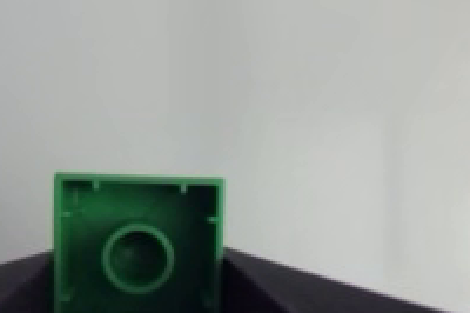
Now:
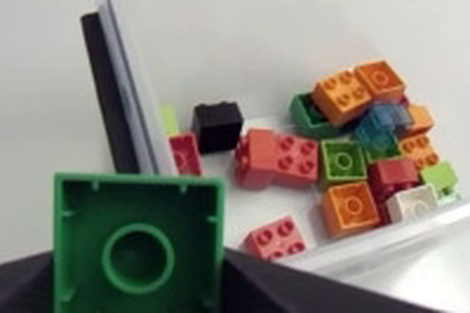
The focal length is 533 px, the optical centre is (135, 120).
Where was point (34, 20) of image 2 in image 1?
out of view
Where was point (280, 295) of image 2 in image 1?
on the gripper
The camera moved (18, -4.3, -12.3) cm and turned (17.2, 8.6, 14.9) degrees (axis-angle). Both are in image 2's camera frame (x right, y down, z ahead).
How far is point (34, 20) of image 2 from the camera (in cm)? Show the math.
Match in image 1: out of view, so can't triangulate
Depth ≈ 45.3 cm
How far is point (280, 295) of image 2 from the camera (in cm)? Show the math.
Match in image 1: it moves with the camera, so can't triangulate
Depth ≈ 6.9 cm
